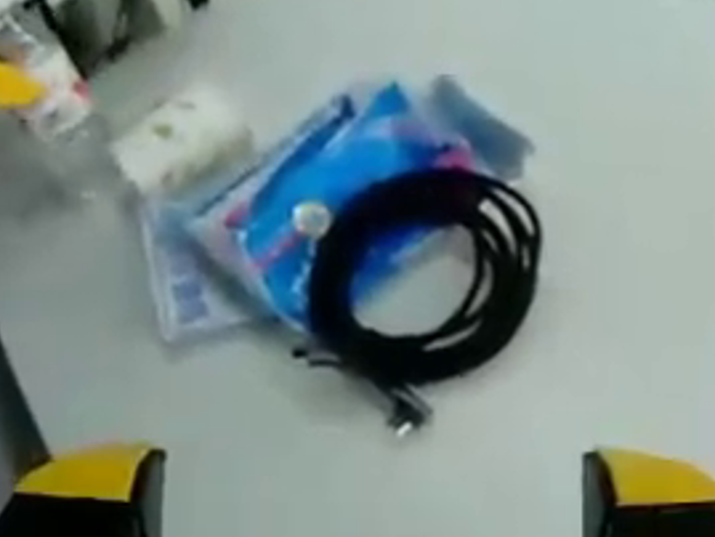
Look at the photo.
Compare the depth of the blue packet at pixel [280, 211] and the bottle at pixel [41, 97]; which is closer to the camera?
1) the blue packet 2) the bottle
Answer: 1)
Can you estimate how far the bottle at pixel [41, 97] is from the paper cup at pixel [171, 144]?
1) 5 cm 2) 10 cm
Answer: 2)
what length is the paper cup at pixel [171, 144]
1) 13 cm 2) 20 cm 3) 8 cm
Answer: 3)
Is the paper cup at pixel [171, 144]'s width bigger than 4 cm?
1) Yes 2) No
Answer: 1)
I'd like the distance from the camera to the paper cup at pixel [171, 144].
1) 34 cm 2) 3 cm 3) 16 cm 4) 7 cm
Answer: 1)
